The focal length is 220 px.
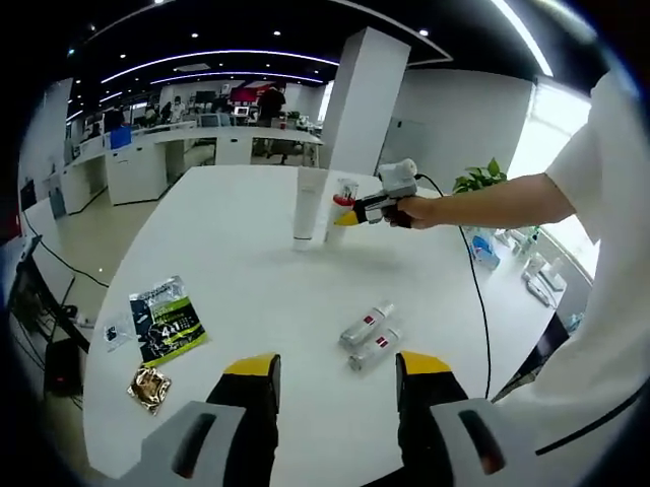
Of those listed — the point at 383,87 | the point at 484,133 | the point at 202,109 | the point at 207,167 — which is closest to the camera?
the point at 207,167

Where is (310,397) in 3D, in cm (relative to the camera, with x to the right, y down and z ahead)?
(-3.1, 17.8, 23.1)

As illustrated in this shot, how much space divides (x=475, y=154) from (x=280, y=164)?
2691 mm

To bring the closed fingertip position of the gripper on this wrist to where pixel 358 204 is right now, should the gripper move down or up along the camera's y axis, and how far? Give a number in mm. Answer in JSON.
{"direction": "up", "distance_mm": 162}

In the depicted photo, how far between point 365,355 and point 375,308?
0.094 metres

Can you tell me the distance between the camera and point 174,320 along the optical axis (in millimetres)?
254

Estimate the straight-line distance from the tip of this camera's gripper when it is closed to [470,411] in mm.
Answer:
92

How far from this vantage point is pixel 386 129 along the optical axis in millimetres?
2463

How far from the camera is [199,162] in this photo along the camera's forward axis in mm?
2890

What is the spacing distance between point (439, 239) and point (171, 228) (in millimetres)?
830

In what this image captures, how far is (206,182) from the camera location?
2.246 ft

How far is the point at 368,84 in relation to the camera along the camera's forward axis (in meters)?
1.984

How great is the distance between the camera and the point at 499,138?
1607 millimetres

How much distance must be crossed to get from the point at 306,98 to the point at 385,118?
3803 millimetres

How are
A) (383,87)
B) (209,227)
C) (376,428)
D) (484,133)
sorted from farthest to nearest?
(383,87) → (484,133) → (209,227) → (376,428)

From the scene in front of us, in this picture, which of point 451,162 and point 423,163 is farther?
point 423,163

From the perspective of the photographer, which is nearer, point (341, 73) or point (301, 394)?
point (301, 394)

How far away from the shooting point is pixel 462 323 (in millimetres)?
390

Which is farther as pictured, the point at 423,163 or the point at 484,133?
the point at 423,163

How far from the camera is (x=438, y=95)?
7.162ft

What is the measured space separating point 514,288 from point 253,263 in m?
0.830

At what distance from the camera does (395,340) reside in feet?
0.990

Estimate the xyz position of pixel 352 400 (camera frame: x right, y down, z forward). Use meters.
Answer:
(0.024, 0.188, 0.238)

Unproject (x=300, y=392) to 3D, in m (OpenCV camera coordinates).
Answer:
(-0.044, 0.172, 0.234)

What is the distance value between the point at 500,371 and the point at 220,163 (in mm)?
2512

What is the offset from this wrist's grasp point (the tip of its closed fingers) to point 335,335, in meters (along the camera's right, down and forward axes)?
(0.004, 0.070, 0.195)

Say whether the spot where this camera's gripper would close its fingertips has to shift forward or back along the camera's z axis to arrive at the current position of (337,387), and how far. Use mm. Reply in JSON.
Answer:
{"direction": "forward", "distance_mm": 126}
